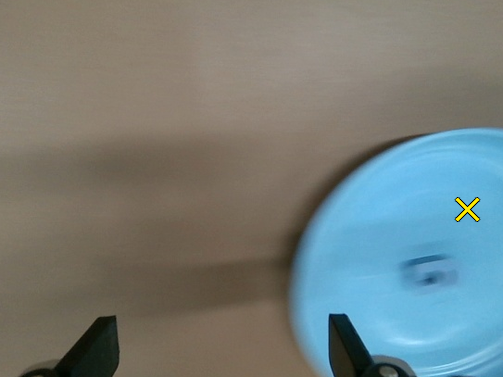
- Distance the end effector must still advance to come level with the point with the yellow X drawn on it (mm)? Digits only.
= 74
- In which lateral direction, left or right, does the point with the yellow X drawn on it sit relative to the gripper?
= right
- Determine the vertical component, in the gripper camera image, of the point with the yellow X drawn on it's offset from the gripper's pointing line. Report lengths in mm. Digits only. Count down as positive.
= -39
